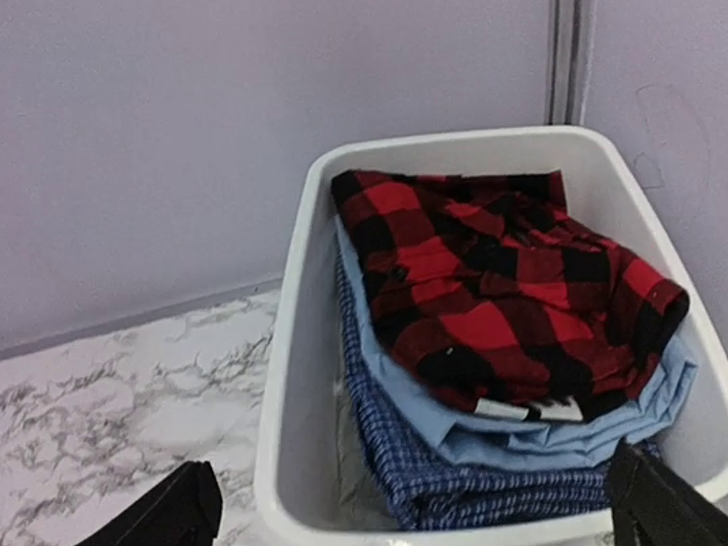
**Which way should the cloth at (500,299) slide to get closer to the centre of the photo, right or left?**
left

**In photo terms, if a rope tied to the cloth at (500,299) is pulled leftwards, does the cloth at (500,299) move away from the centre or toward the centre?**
toward the centre

